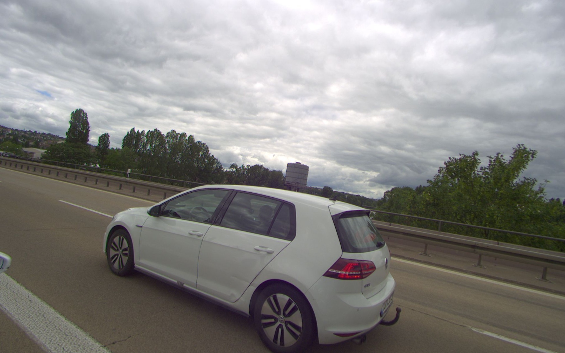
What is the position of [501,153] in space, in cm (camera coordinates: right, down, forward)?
(781, -106, 1043)

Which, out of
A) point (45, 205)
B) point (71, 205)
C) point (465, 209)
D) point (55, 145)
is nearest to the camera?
point (45, 205)

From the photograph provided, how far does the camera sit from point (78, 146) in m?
79.0

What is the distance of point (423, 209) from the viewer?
10.9 metres

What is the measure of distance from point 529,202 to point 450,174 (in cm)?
255

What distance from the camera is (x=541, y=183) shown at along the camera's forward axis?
12409mm

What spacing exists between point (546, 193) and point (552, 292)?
8.17 m

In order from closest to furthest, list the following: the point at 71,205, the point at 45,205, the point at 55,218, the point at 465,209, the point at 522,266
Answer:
the point at 55,218
the point at 522,266
the point at 45,205
the point at 71,205
the point at 465,209

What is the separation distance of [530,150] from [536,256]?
5.16 meters

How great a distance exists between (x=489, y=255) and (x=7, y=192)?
50.6ft

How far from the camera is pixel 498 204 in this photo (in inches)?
382

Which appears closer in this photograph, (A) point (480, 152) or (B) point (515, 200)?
(B) point (515, 200)

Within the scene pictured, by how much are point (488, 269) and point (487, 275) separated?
27.8 inches

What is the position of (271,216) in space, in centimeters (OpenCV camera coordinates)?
(-12, 31, 292)

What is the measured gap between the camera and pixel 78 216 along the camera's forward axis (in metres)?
7.64

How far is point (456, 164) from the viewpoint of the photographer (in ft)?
38.2

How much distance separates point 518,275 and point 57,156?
90.5 m

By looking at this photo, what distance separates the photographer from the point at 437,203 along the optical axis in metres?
11.0

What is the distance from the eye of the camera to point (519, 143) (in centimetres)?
1027

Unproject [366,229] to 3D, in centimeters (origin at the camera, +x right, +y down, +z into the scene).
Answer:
(71, 38, 249)

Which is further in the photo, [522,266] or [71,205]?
[71,205]

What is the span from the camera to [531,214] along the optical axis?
8613 millimetres

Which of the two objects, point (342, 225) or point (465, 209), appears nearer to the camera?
point (342, 225)
